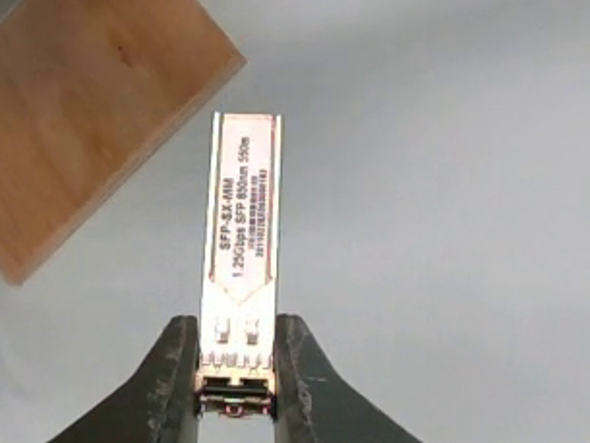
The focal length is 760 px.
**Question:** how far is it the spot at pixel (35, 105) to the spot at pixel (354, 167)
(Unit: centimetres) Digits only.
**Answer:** 23.8

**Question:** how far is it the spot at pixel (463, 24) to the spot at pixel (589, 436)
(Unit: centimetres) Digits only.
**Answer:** 22.3

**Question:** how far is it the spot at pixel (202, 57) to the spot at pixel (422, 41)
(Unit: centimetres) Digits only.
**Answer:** 13.5

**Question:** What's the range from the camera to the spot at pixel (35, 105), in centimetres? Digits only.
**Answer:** 51.9

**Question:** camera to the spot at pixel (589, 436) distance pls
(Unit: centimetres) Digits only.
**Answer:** 35.8

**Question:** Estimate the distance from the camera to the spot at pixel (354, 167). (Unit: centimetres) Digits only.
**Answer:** 42.9

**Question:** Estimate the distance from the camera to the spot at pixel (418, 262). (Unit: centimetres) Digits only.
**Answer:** 40.5

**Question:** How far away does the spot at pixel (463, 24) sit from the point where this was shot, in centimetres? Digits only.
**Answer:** 42.2

